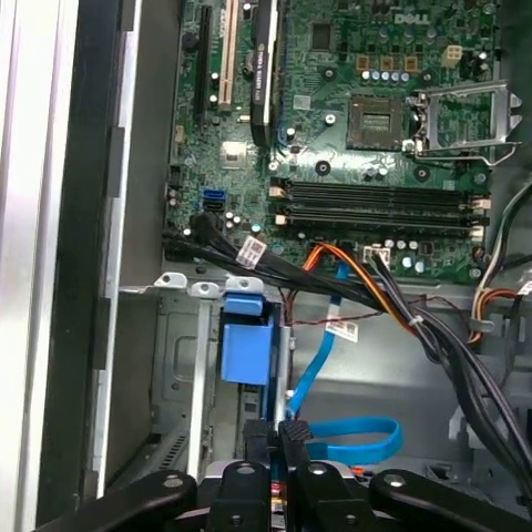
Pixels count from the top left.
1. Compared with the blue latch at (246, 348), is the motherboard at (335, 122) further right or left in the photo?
Right
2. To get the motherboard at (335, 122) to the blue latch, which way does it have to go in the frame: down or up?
Down
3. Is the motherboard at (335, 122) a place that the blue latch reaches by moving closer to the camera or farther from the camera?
Farther
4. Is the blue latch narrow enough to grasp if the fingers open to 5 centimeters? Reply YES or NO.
YES
